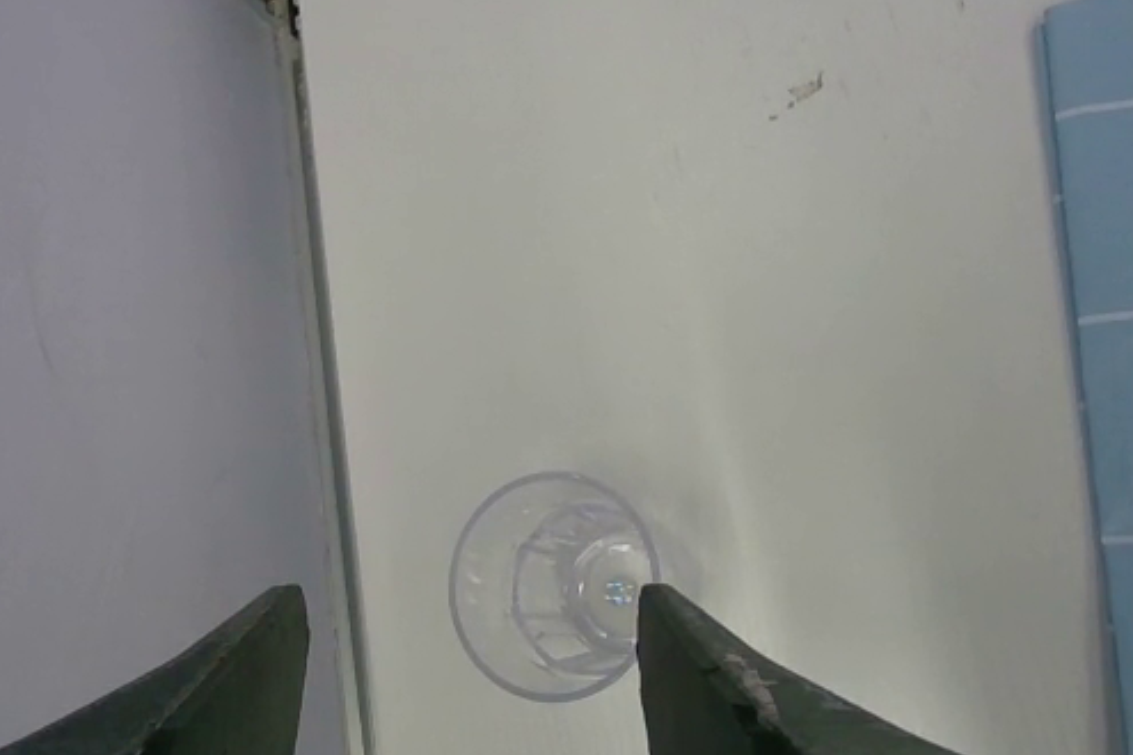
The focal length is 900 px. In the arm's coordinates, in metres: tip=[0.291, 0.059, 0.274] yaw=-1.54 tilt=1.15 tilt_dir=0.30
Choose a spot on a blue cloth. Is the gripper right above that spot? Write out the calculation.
Blue cloth: pixel (1124, 40)
Going straight down, the gripper lands at: (783, 633)
Offset right in the image ≈ 0.145 m
Offset up in the image ≈ 0.222 m
Image right, in the arm's axes = (cos(yaw), sin(yaw)) = (cos(-1.54), sin(-1.54)) = (0.031, -1.000)
Image up, in the arm's axes = (-sin(yaw), cos(yaw)) = (1.000, 0.031)
Move = offset right × image right + offset up × image up = 0.145 × (0.031, -1.000) + 0.222 × (1.000, 0.031) = (0.226, -0.138) m
Target = tip + move = (0.291, 0.059) + (0.226, -0.138) = (0.517, -0.079) m
Distance to move = √(0.226² + (-0.138)²) = 0.265 m
Lined up (within 0.02 m)? 0.265 ≥ 0.02, so no
